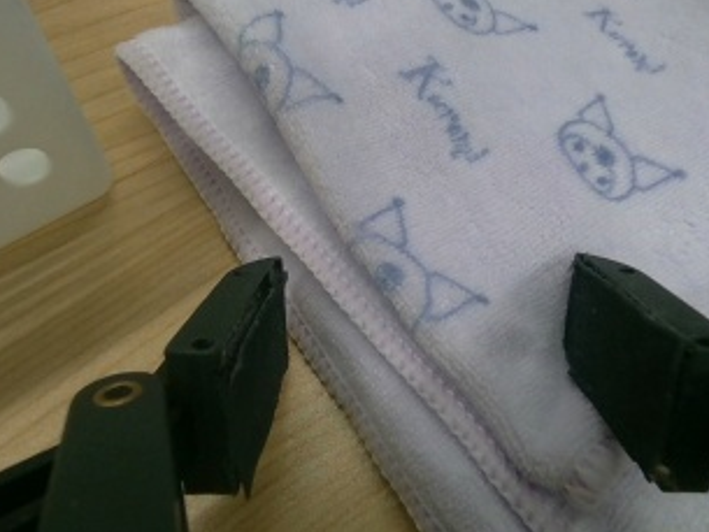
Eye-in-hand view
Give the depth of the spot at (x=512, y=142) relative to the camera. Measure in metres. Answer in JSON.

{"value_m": 0.098}

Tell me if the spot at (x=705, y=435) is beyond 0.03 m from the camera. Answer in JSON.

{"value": true}

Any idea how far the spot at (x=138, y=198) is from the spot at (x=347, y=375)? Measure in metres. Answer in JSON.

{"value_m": 0.069}

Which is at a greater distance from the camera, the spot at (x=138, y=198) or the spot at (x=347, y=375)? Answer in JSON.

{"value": "spot at (x=138, y=198)"}

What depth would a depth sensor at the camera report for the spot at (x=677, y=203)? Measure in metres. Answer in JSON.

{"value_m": 0.096}

